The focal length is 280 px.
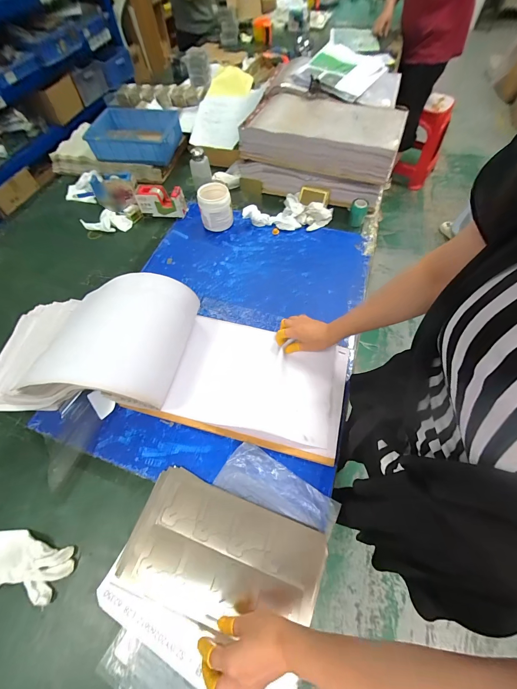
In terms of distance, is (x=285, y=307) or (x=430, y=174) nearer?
(x=285, y=307)

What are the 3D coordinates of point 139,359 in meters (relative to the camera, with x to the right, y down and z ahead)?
(-0.254, 0.033, 0.597)

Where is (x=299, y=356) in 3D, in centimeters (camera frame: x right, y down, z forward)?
(9.5, 2.7, 65.0)

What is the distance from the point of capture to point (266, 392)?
637 millimetres

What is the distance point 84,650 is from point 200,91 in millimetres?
1618

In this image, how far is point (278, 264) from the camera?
0.816 metres

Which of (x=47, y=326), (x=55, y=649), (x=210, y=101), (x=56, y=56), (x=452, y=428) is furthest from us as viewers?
(x=56, y=56)

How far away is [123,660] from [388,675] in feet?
1.295

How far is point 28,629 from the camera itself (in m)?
0.436

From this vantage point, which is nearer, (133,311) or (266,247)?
(133,311)

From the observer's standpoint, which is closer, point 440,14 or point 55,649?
point 55,649

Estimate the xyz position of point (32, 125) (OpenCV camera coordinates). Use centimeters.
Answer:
(-131.4, -127.6, 162.5)

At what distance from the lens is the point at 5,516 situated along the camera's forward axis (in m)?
0.510

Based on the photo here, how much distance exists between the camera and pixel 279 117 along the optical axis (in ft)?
2.828

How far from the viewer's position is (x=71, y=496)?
0.524 m

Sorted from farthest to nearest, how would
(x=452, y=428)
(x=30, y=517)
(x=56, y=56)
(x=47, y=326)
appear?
1. (x=56, y=56)
2. (x=47, y=326)
3. (x=30, y=517)
4. (x=452, y=428)

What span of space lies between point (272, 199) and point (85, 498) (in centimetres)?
97.9

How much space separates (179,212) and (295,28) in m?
1.844

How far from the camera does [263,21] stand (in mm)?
1557

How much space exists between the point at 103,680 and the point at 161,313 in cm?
59.3

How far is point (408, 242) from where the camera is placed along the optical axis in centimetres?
189.8

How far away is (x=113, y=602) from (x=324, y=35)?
2.764 metres

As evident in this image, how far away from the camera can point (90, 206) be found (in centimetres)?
93.9
